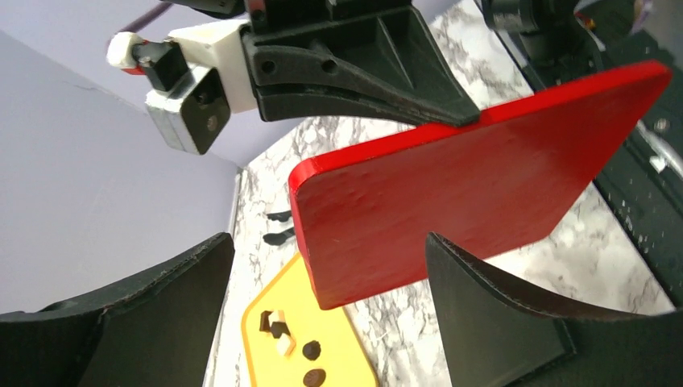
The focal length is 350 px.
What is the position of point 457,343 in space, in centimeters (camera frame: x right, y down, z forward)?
(3.6, 4.6, 11.1)

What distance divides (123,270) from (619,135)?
30.59 inches

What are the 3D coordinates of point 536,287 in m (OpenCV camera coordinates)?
(0.050, 0.023, 0.090)

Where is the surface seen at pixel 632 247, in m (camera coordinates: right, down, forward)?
(0.278, 0.048, 0.333)

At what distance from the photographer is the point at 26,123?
25.30 inches

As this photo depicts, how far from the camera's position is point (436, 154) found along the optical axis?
0.614 feet

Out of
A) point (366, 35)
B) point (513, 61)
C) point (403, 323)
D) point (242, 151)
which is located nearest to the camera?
point (366, 35)

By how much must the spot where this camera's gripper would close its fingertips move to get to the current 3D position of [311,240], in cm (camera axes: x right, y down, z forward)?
(-1.3, 0.7, 6.0)

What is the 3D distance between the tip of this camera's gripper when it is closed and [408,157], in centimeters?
6.4

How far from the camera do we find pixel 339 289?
0.279m

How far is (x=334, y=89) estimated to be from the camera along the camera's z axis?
202mm

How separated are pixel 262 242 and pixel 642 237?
0.649m

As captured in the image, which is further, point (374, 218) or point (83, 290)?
point (83, 290)

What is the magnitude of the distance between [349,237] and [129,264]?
63.8cm

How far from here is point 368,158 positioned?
17.1 cm

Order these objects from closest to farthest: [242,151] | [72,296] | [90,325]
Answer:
[90,325] < [72,296] < [242,151]

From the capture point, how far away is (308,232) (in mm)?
201

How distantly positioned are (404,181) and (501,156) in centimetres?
6.6

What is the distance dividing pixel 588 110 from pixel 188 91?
23.2 centimetres

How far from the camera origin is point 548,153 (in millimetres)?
227

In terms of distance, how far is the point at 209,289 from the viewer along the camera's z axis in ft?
0.402

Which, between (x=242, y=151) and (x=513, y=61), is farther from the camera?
(x=242, y=151)

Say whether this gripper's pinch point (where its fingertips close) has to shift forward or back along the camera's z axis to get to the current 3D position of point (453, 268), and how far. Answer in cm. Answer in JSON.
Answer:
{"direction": "back", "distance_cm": 3.6}

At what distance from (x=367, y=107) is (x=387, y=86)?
0.063 feet

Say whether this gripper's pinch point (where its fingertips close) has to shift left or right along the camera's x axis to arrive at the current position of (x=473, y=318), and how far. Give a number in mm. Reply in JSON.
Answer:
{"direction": "right", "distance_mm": 43}

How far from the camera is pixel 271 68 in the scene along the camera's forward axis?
0.191 meters

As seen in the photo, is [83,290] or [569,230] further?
[83,290]
